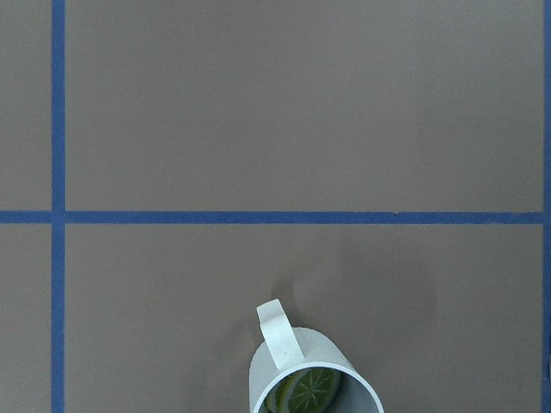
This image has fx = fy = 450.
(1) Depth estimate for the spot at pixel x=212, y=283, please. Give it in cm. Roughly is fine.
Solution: About 31cm.
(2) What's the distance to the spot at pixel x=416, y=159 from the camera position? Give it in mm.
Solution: Somewhere near 317mm.
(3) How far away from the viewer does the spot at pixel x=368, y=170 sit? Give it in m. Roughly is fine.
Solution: Its depth is about 0.32m.
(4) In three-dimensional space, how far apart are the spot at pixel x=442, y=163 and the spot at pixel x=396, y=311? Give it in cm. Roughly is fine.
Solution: Roughly 11cm in a straight line.
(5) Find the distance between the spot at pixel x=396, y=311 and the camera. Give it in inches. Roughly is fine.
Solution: Roughly 12in from the viewpoint.
